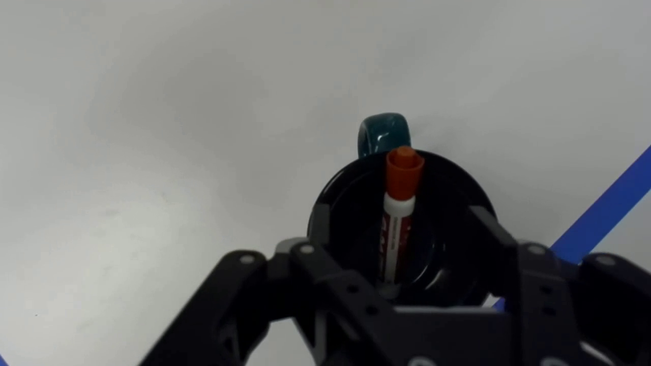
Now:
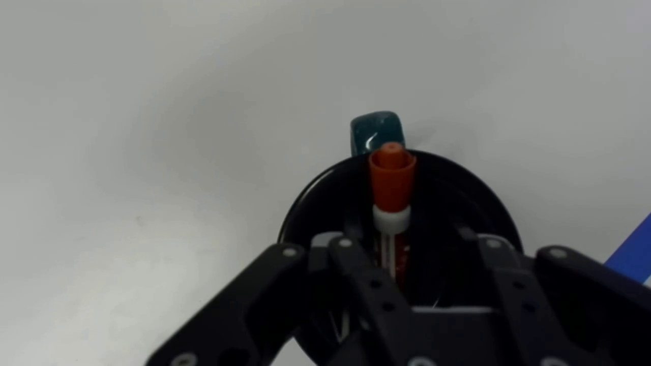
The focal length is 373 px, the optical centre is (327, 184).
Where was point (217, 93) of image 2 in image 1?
[235, 82]
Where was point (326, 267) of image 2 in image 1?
on the gripper
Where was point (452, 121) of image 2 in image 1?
[444, 117]
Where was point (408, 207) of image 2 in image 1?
[413, 196]
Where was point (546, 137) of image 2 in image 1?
[520, 134]
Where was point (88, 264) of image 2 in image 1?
[118, 235]
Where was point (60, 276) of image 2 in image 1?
[93, 245]
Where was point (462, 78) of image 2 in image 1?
[454, 78]
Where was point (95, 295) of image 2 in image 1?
[127, 262]
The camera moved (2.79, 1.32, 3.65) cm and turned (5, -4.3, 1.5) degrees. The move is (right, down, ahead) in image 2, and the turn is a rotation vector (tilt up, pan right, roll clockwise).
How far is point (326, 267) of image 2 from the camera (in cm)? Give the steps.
In image 1: it moves with the camera, so can't triangulate
Estimated depth: about 12.0 cm
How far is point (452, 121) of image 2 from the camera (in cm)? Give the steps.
In image 1: (444, 117)
Lens distortion: small
With the camera's turn undone = (444, 117) rotated by (-5, 4.3, -1.5) degrees = (472, 145)
Shift in y = 145 - 121 = 24 px
Pixels from centre = 145 - 184 = -39 px
Depth = (focal length * move down - pixels from centre * move ahead) / shift = (373 * 1.32 - (-39) * 3.65) / 24 = (492.36 - (-142.35)) / 24 = 634.71 / 24 = 26.4 cm
